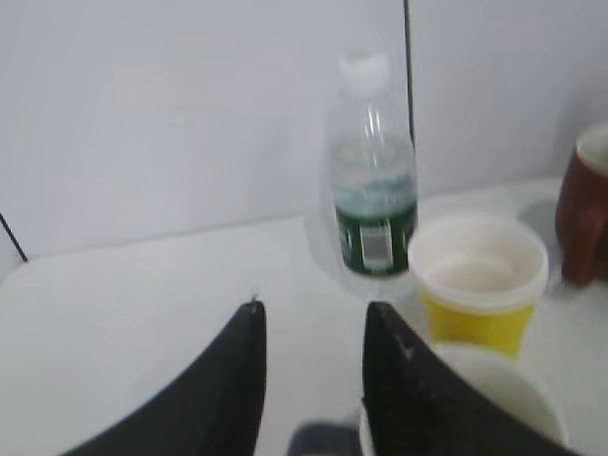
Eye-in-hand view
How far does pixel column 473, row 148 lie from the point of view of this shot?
Somewhere near 0.454 m.
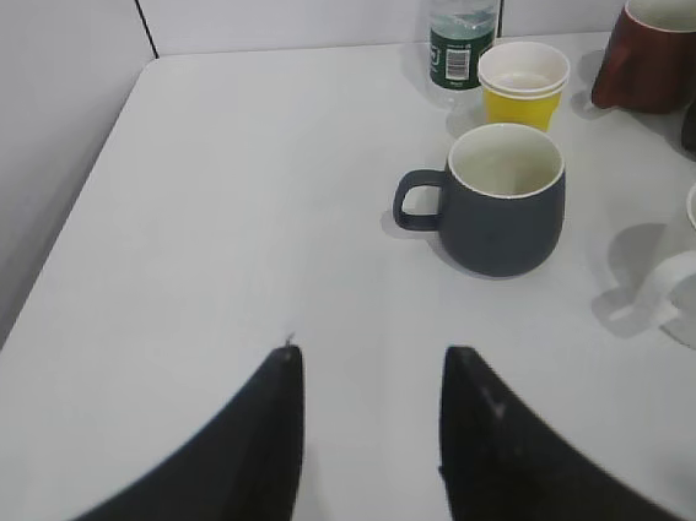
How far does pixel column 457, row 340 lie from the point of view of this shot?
Somewhere near 0.405 m.
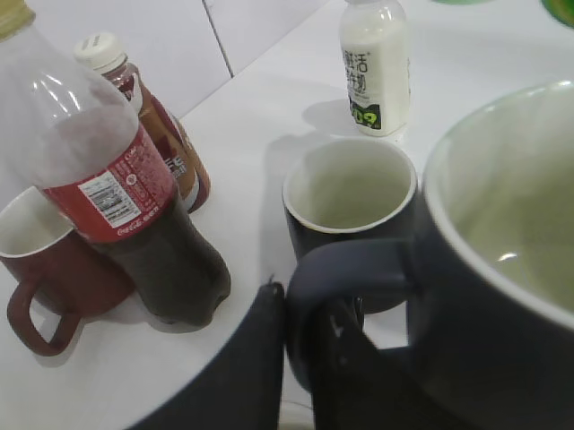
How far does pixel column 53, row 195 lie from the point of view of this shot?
Somewhere near 0.215 m.
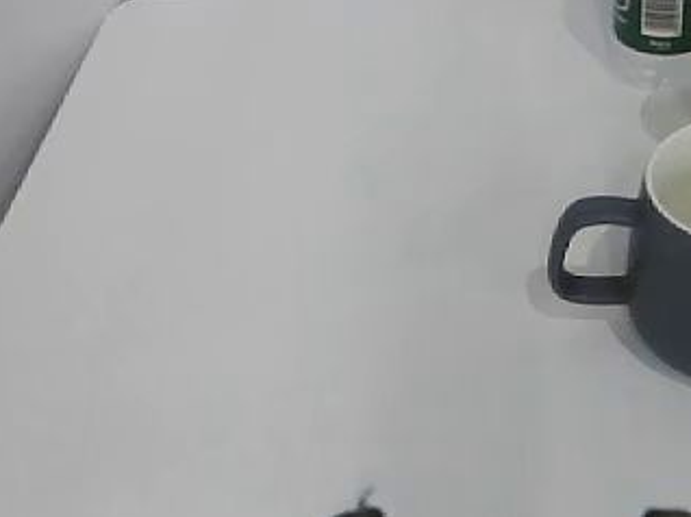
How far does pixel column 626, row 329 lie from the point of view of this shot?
Somewhere near 0.452 m.
